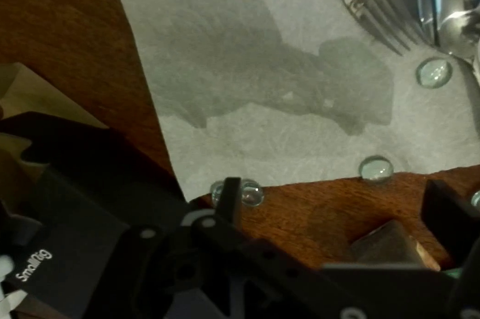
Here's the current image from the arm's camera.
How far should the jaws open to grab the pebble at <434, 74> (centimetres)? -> I'd put it at 2.1 centimetres.
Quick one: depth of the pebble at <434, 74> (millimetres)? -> Roughly 203 millimetres.
